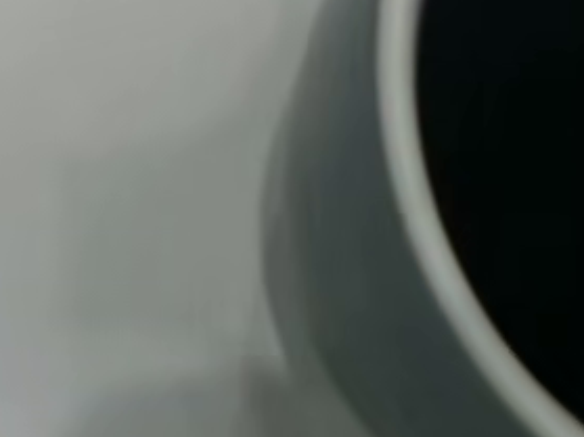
<question>I'd like the distance from the camera to the surface at <178, 24>. I need it in centimetres.</question>
<answer>About 21.2 cm.</answer>
<question>I'd like the distance from the camera to the surface at <229, 174>. I need it in centimetres.</question>
<answer>About 20.8 cm.</answer>
<question>I'd like the distance from the camera to the surface at <55, 57>. I need it in centimetres.</question>
<answer>About 21.2 cm.</answer>
<question>I'd like the distance from the camera to the surface at <220, 310>. I need it in centimetres.</question>
<answer>About 20.4 cm.</answer>
